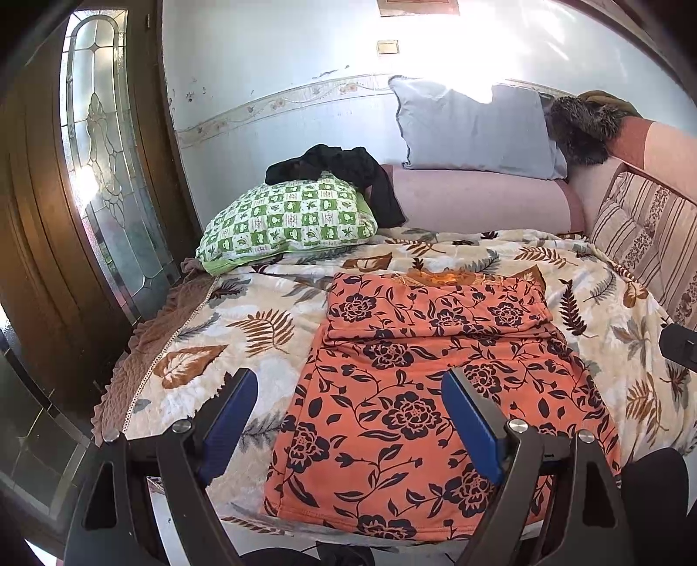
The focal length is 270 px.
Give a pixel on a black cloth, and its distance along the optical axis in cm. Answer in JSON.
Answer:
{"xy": [349, 170], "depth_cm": 76.6}

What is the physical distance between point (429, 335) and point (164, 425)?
0.476 m

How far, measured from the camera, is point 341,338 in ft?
1.480

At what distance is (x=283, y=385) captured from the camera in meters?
0.385

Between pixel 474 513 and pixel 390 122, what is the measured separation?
112.8cm

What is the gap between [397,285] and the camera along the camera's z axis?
1.733 ft

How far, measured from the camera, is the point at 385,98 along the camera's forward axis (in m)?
0.798

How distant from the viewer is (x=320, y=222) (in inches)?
26.45

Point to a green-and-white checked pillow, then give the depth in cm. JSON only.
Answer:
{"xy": [288, 222], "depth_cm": 66.8}

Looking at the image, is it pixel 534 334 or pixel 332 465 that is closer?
pixel 332 465

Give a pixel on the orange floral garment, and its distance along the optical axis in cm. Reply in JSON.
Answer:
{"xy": [418, 392], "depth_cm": 34.3}

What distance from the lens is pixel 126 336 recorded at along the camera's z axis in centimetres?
75.2

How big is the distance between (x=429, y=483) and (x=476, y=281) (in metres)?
0.442

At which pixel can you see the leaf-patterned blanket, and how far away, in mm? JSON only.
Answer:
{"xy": [244, 331], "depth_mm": 520}

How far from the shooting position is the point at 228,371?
422 mm

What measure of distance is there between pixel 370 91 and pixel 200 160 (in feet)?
2.779

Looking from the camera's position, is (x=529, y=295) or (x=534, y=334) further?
(x=529, y=295)

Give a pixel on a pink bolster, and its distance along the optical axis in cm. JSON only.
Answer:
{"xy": [479, 200], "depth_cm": 71.2}

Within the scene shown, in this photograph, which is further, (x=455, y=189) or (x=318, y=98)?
(x=318, y=98)

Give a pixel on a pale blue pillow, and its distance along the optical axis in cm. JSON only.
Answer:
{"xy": [471, 126], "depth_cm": 69.8}

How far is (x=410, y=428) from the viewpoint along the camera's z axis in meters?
0.304

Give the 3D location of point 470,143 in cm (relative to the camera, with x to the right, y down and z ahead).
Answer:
(41.7, -53.0, 72.5)

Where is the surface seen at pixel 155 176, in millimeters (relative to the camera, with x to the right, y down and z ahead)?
(-833, -536, 847)
